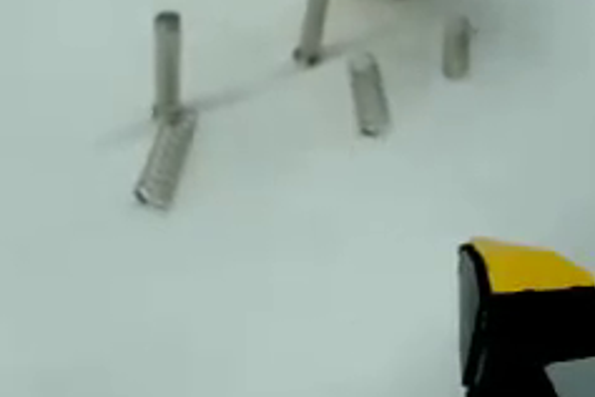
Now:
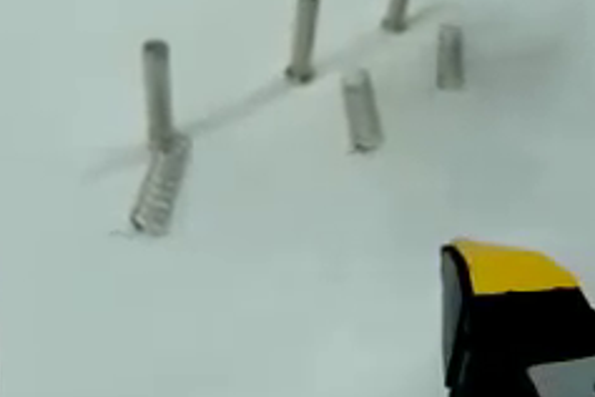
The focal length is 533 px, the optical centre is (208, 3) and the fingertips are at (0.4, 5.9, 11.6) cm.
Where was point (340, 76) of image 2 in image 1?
[347, 60]
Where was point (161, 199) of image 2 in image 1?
[166, 173]
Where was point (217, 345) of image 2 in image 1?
[221, 323]
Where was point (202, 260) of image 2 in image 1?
[208, 237]
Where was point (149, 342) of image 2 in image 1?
[152, 318]
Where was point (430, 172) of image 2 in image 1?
[436, 159]
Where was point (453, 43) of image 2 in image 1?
[459, 33]
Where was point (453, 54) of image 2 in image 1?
[459, 43]
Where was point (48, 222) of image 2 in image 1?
[53, 196]
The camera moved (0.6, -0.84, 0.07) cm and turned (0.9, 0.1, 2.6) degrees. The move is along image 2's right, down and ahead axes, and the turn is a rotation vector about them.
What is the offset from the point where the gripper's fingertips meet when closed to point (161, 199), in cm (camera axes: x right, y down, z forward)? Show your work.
Match in image 1: (166, 173)
Lens distortion: too large to triangulate
Depth ≈ 22.5 cm
Right of the camera ≈ -2.1 cm
Down from the camera ≈ 8.7 cm
Offset = (right, down, depth) - fingertips = (-2.1, 8.7, 22.5) - (0.4, 5.9, 11.6) = (-2.5, 2.8, 10.9) cm
Would the fingertips close on that exact spot? no
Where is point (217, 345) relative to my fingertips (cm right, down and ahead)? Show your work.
Match in image 1: (221, 323)
Lens distortion: too large to triangulate
Depth ≈ 16.7 cm
Right of the camera ≈ 0.3 cm
Down from the camera ≈ 12.6 cm
Offset = (right, down, depth) - fingertips = (0.3, 12.6, 16.7) - (0.4, 5.9, 11.6) = (-0.1, 6.7, 5.1) cm
Would the fingertips close on that exact spot? no
